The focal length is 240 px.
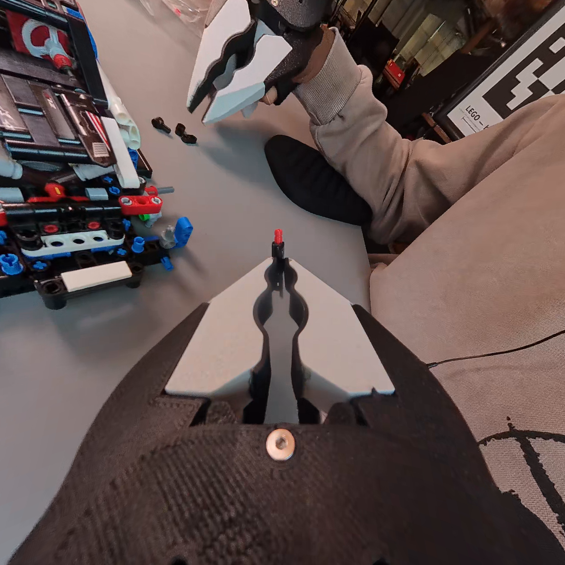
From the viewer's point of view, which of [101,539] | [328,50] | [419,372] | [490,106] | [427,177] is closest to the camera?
[101,539]

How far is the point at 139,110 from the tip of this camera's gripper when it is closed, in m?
0.20

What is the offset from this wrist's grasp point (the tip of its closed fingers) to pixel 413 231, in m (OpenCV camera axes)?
(0.185, -0.057, 0.181)

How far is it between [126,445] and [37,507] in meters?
0.08

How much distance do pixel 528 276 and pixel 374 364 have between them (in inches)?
7.90

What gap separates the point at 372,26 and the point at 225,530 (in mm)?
4801

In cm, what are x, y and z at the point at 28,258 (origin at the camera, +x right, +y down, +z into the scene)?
(-11.3, -1.1, 10.5)

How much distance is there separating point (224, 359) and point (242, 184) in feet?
0.70

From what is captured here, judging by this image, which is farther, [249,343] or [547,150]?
[547,150]

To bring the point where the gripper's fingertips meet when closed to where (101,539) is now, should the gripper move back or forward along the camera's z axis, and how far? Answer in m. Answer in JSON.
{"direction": "back", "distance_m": 0.114}

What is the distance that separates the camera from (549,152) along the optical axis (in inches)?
8.30

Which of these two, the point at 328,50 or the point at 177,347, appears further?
the point at 328,50

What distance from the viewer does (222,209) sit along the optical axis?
21.3 centimetres

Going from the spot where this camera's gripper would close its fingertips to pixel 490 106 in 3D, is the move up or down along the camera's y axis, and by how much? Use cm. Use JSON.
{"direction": "up", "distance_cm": 40.6}

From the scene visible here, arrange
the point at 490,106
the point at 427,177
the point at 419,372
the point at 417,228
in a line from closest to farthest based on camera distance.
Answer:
the point at 419,372
the point at 427,177
the point at 417,228
the point at 490,106

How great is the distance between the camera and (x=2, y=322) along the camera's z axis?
4.02 inches

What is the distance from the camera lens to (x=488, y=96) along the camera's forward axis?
1.859 feet

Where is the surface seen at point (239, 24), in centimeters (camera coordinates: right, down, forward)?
(-3.7, -22.3, 20.5)

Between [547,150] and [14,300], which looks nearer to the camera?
[14,300]

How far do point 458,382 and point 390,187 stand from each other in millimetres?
242

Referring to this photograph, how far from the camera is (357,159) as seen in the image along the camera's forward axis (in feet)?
1.03

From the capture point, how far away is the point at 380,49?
3209 millimetres

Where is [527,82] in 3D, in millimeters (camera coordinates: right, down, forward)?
(537, -438, 520)

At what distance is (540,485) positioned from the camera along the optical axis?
0.472 ft

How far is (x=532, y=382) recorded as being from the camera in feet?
0.54

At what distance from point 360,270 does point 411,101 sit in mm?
1165

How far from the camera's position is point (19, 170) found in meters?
0.10
